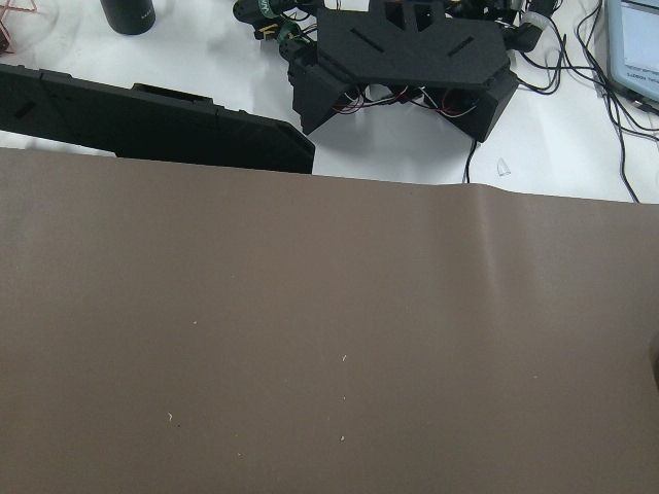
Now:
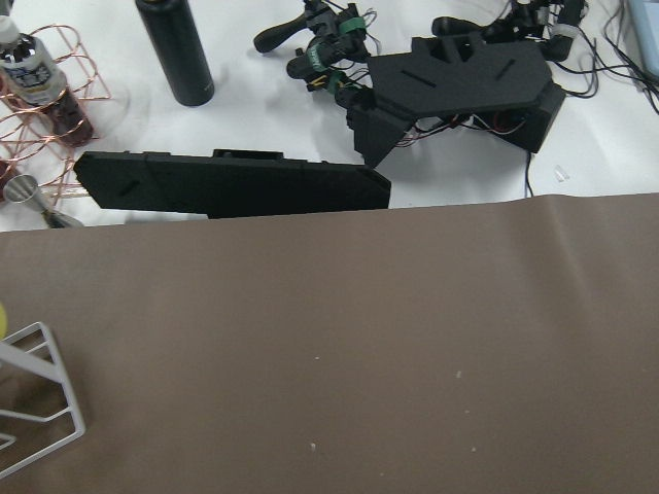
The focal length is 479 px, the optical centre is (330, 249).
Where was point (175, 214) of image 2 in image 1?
[81, 148]
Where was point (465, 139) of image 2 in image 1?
[413, 117]
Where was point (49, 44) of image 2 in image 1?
out of view
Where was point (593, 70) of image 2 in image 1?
[557, 67]
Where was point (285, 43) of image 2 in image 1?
out of view
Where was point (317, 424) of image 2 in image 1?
[182, 393]
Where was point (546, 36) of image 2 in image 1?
[516, 23]
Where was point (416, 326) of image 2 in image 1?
[311, 303]
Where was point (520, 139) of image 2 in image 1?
[467, 125]
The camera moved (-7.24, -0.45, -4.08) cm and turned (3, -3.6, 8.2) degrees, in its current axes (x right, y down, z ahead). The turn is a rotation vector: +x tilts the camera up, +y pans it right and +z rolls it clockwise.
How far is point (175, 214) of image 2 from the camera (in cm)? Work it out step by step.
Same point in image 1: (81, 148)
Lens distortion: small
With the camera's turn undone = (81, 148) rotated by (-3, 3.6, -8.2) degrees = (110, 209)
Shift in x = 110 - 175 = -65 px
Pixels from centre = 110 - 330 = -220 px
Depth = (focal length * move right - pixels from centre * move ahead) / shift = (479 * (-7.24) - (-220) * (-4.08)) / (-65) = (-3467.96 - 897.6) / (-65) = -4365.56 / (-65) = 67.2 cm
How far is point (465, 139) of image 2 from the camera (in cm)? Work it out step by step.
Same point in image 1: (413, 117)
Lens distortion: small
With the camera's turn undone = (413, 117) rotated by (-3, 3.6, -8.2) degrees = (425, 130)
Shift in x = 425 - 465 = -40 px
Pixels from centre = 425 - 330 = 95 px
Depth = (focal length * move right - pixels from centre * move ahead) / shift = (479 * (-7.24) - 95 * (-4.08)) / (-40) = (-3467.96 - (-387.6)) / (-40) = -3080.36 / (-40) = 77.0 cm
